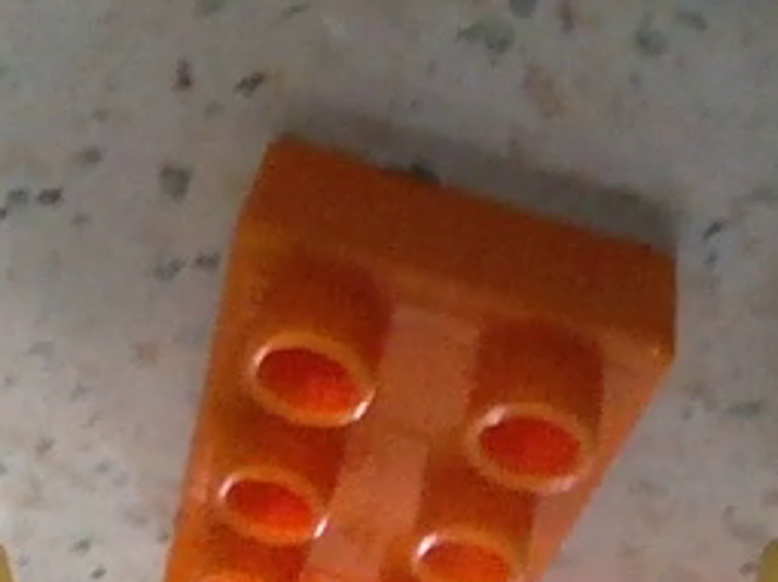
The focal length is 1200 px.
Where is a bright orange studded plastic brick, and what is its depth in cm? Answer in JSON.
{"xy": [437, 361], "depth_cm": 8.6}
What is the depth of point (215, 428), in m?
0.095
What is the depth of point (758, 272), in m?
0.087
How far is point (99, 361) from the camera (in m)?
0.110
